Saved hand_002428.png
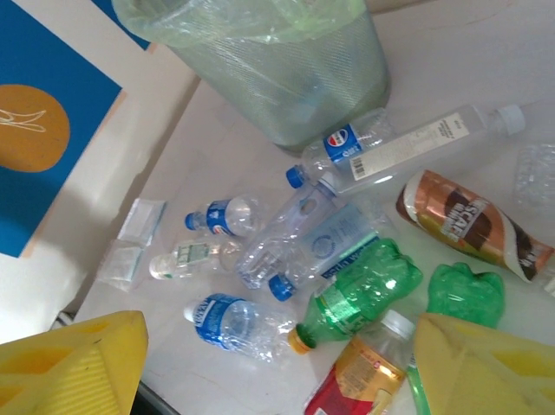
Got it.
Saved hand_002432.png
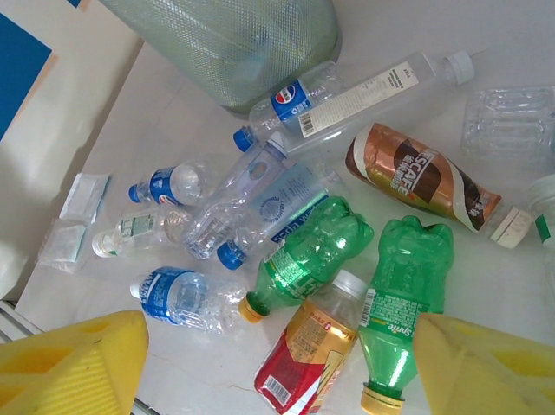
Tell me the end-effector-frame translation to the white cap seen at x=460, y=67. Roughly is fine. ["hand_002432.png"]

right by 179 millimetres, up by 46 millimetres and forward by 295 millimetres

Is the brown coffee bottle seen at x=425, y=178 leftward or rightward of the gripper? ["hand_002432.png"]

right

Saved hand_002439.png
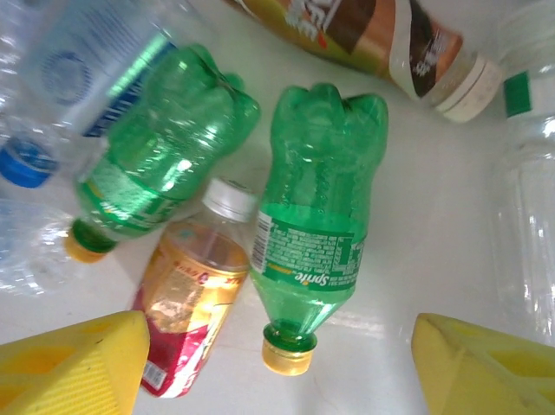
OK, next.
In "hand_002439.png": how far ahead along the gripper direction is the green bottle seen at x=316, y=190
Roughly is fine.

85 millimetres

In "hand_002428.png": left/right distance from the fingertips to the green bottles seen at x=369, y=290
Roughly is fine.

right by 88 millimetres

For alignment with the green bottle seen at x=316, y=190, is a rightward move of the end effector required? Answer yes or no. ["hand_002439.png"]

yes

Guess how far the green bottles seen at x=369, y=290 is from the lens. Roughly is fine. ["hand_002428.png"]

333 millimetres

